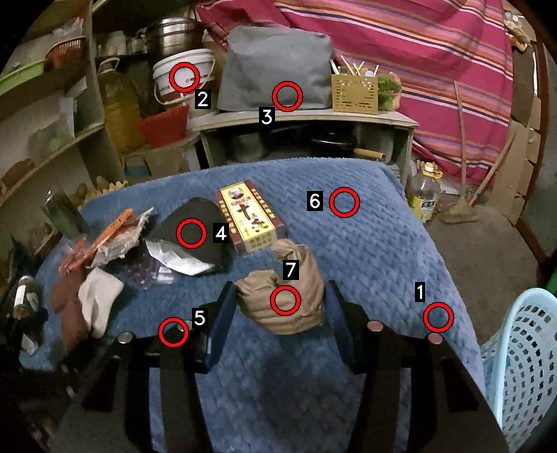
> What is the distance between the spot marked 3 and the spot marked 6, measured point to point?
~22.0 inches
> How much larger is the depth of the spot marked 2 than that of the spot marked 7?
Roughly 21.9 inches farther from the camera.
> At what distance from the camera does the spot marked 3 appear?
It's 25.1 inches away.
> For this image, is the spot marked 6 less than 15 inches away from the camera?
Yep.
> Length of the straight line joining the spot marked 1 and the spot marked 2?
approx 40.4 inches
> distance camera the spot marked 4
The spot marked 4 sits about 7.7 inches away.
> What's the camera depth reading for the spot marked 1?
Around 5.4 inches.
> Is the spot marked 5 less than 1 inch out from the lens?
Nope.
